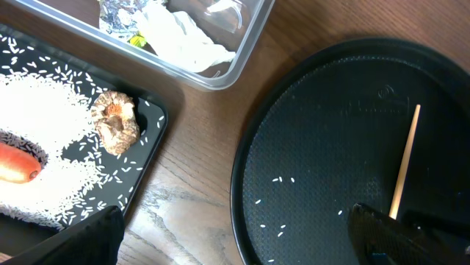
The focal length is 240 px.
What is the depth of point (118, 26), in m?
0.245
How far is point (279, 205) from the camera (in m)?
0.279
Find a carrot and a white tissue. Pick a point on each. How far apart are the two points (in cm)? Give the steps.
Carrot: at (20, 166), depth: about 22.8 cm
White tissue: at (185, 48), depth: about 24.5 cm
Offset in the image plane: about 19.7 cm
Depth offset = 24.5 - 22.8 = 1.7 cm
Straight-line distance = sqrt(offset in the image plane^2 + depth offset^2) = sqrt(19.7^2 + 1.7^2) = 19.8 cm
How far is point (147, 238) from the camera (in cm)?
26.4
